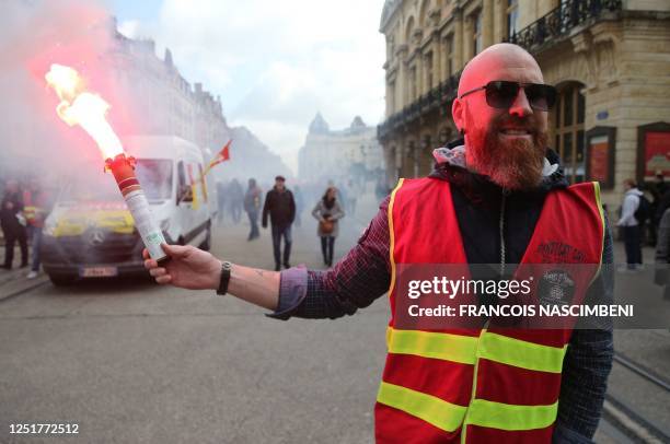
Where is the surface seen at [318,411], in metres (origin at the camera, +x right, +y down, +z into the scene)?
(-0.12, 1.36, 3.53)

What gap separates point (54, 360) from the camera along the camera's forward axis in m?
4.55

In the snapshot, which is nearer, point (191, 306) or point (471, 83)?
point (471, 83)

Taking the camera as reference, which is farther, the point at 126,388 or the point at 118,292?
the point at 118,292

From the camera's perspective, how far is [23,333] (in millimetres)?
5441

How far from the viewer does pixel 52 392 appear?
3.85 m

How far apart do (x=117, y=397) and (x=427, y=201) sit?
3.26 meters

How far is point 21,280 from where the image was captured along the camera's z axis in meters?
8.41

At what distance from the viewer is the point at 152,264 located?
162 centimetres

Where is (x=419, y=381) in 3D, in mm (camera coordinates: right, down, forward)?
(243, 456, 1413)

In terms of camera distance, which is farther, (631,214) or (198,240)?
(198,240)

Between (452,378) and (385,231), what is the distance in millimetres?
492

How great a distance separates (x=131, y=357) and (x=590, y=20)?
44.2ft

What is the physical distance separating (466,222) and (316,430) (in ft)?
7.62

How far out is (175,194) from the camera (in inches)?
332

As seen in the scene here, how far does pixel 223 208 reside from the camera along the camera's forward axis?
974 inches

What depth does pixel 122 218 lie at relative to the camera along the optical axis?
7.18 m

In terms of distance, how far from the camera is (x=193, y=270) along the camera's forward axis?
168cm

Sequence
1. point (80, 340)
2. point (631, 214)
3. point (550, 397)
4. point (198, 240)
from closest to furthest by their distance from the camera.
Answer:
point (550, 397), point (80, 340), point (631, 214), point (198, 240)

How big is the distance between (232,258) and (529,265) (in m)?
10.1

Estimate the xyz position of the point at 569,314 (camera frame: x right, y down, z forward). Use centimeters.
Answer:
(68, 27, 143)

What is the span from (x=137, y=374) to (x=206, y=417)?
3.60ft

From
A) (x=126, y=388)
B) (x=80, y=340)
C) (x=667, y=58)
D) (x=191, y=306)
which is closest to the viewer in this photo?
(x=126, y=388)
